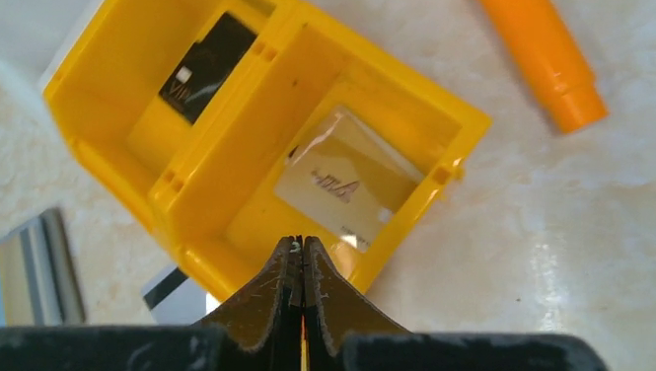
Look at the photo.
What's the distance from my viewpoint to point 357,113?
29.2 centimetres.
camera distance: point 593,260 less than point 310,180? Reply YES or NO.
YES
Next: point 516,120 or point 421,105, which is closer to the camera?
Point 421,105 is closer to the camera.
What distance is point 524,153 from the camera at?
That's 26.4 centimetres.
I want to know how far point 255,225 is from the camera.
I'd estimate 30.2 centimetres.
